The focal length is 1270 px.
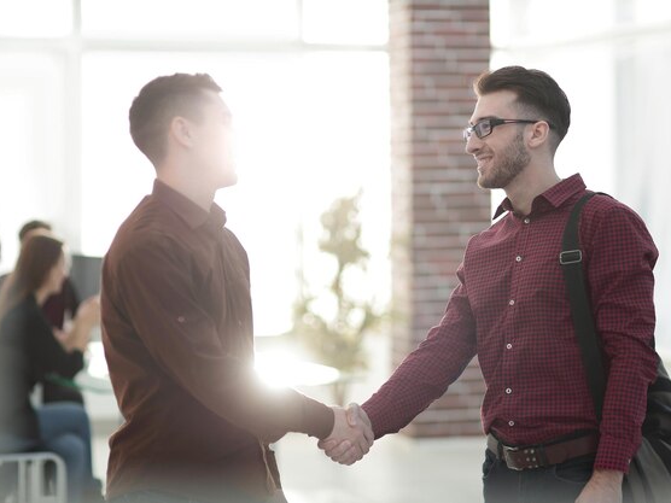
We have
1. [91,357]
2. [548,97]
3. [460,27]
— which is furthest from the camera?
[460,27]

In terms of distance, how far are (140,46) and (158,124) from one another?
6.35m

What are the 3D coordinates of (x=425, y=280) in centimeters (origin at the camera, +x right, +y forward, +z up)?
(55, 774, -18)

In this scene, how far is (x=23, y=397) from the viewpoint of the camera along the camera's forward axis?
489 centimetres

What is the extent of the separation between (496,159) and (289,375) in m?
3.02

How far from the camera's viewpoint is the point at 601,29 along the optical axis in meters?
7.92

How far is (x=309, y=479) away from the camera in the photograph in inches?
272

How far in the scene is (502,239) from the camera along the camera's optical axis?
2883 millimetres

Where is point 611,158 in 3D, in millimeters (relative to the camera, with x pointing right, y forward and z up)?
(1709, 7865, 576)

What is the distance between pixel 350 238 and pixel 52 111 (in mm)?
2302

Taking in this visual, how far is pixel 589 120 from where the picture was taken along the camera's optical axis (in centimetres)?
808

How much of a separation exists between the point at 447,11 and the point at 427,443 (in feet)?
8.62

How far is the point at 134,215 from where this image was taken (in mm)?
2496

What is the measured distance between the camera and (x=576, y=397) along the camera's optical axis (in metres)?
2.68

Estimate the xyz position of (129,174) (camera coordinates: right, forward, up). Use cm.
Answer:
(-142, 876, 53)

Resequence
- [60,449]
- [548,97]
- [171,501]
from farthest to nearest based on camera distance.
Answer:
[60,449]
[548,97]
[171,501]

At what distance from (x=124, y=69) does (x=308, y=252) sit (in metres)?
1.85

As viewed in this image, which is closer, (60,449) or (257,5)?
(60,449)

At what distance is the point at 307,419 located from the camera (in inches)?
104

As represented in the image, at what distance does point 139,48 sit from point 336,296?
7.52 ft

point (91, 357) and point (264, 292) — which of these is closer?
point (91, 357)

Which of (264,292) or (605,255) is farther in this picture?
(264,292)

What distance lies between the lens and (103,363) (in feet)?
19.4
